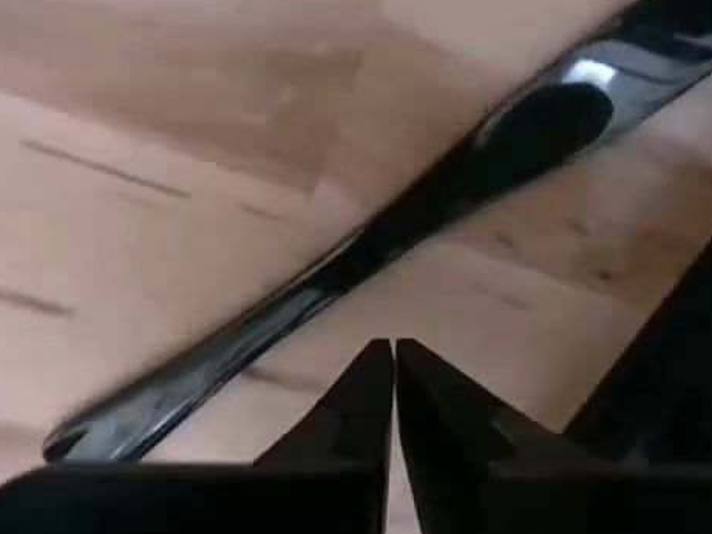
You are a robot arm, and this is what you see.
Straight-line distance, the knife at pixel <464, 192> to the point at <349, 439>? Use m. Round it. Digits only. 0.06
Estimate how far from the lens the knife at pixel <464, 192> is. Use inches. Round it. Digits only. 4
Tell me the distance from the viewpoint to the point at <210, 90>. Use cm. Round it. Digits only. 9
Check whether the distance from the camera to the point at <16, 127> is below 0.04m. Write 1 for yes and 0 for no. 0
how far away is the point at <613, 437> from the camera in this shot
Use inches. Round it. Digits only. 5
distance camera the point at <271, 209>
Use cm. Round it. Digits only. 10
